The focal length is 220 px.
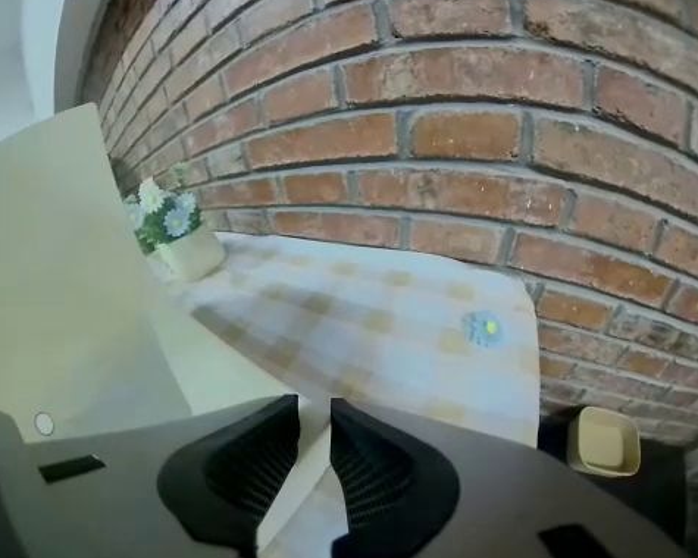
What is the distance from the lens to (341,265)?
30.2cm

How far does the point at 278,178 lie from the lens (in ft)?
1.024

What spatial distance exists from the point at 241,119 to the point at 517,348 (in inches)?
17.36

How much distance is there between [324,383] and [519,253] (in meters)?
0.253

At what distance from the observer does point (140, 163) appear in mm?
456

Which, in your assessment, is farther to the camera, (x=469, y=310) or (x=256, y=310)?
(x=256, y=310)

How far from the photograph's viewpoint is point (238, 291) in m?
0.286

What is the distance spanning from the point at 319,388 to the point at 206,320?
0.180m

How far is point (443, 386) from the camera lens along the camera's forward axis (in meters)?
0.159

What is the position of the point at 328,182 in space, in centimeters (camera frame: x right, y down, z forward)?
(-2.6, -12.9, 28.4)

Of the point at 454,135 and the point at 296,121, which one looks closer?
the point at 454,135

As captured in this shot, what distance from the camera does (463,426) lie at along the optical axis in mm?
137

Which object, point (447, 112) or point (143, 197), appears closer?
point (447, 112)

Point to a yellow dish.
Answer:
[604, 441]

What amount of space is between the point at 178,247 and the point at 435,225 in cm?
37.1

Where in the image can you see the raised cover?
(30, 263)

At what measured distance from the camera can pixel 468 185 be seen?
0.708ft

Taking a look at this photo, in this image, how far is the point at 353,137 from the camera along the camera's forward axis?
0.770ft

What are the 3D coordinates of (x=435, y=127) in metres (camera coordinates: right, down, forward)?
(0.090, -0.151, 0.195)
